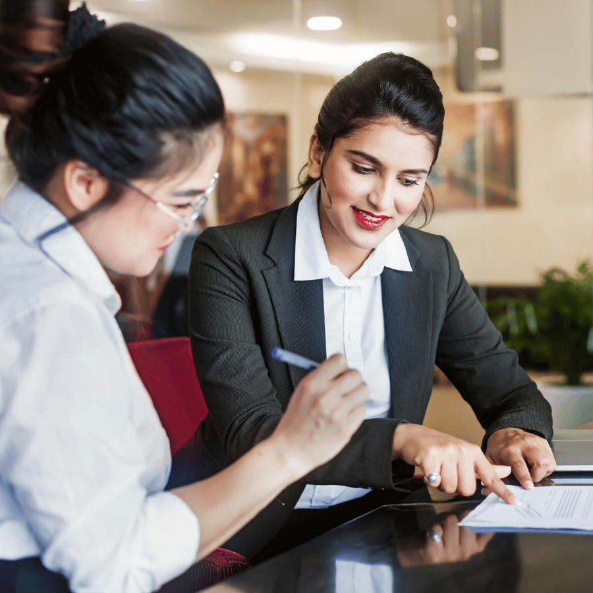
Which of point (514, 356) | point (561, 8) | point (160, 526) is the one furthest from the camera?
point (561, 8)

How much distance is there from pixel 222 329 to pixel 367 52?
3.75 meters

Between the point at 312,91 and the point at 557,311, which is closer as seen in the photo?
the point at 557,311

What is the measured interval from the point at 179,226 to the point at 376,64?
71cm

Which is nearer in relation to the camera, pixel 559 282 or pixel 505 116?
pixel 559 282

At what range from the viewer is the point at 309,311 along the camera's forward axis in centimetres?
143

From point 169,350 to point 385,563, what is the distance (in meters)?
0.88

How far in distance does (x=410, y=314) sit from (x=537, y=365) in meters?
2.73

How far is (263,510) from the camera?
1163mm

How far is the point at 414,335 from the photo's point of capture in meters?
1.50

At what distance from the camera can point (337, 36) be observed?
4539mm

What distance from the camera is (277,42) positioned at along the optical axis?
14.7ft

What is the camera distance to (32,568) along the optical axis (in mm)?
771

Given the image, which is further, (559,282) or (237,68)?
(237,68)

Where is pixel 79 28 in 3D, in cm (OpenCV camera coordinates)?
(-28, -35, 87)

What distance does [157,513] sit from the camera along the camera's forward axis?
0.76 meters

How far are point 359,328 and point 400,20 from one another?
12.4 feet

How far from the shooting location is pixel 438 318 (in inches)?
60.2

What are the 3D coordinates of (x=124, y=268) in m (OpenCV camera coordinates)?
(-0.23, -0.04, 0.88)

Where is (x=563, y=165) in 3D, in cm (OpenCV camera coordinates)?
(171, -84, 432)

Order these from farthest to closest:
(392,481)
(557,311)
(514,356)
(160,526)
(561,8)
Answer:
(561,8)
(557,311)
(514,356)
(392,481)
(160,526)

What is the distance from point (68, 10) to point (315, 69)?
12.5 ft

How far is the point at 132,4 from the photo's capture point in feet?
13.8
